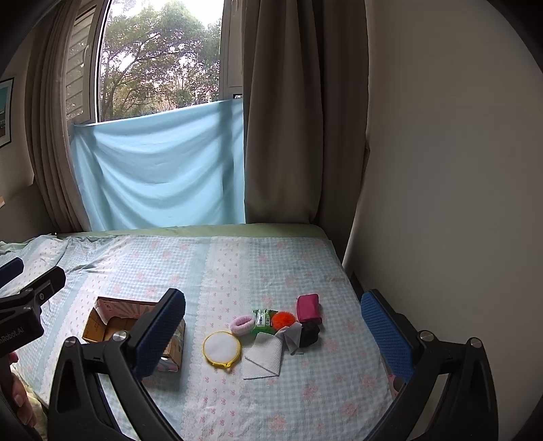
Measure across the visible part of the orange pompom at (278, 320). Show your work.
True span ≈ 6.6 cm
Opposite edges: (271, 323), (293, 315)
Span in pixels = √((293 − 271)² + (323 − 315)²) = 23 px
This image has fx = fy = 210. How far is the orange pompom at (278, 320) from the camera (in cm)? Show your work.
Distance from the camera = focal length × true span / span in pixels = 210 × 6.6 / 23 = 60.3 cm
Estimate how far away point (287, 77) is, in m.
0.661
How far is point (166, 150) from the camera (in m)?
1.011
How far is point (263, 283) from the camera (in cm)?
73.4
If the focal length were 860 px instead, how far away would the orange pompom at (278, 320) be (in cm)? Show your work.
Distance from the camera = focal length × true span / span in pixels = 860 × 6.6 / 23 = 246.8 cm
